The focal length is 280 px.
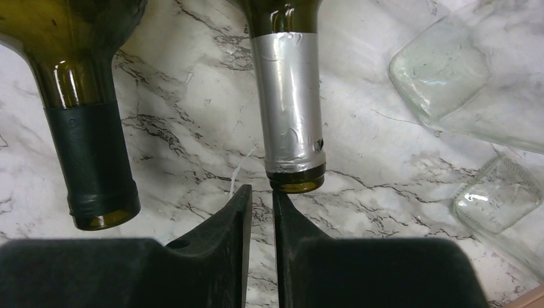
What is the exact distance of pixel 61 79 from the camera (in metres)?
0.111

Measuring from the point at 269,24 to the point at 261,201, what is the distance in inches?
4.33

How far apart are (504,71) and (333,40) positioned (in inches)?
4.30

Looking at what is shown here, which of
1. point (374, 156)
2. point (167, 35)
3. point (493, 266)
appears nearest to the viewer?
point (167, 35)

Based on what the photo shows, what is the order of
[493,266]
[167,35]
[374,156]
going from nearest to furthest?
[167,35], [374,156], [493,266]

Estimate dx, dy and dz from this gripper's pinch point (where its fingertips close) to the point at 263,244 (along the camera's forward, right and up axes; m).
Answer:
(0.042, -0.002, -0.042)

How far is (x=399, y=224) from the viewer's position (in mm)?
191

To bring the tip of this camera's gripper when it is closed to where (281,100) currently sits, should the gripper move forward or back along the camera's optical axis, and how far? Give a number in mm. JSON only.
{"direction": "back", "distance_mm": 32}

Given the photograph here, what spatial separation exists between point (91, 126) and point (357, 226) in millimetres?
165

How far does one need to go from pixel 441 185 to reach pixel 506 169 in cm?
4.5

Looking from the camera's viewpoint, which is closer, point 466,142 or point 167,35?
point 167,35

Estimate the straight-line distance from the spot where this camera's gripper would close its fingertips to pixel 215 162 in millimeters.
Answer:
44

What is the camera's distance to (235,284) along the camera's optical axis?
0.084m

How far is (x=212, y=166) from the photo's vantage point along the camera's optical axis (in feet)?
0.579

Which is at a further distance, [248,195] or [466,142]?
[466,142]

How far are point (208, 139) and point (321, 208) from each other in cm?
8.7

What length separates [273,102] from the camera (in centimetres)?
11.8

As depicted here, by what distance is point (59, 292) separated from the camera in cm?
3.1

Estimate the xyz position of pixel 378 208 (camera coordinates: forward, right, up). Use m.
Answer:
(0.188, 0.071, -0.035)

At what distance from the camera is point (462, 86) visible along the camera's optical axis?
6.72 inches

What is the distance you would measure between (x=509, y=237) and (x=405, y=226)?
0.078 m

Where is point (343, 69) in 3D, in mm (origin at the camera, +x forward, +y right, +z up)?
(166, 42, 51)

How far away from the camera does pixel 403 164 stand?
0.181 metres

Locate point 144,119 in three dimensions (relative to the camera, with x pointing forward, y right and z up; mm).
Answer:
(168, -78, 22)

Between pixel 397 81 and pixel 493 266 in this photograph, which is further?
pixel 493 266

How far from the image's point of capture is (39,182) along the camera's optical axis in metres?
0.175

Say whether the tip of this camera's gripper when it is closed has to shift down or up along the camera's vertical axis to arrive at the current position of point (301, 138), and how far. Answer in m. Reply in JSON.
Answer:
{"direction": "up", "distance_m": 0.026}
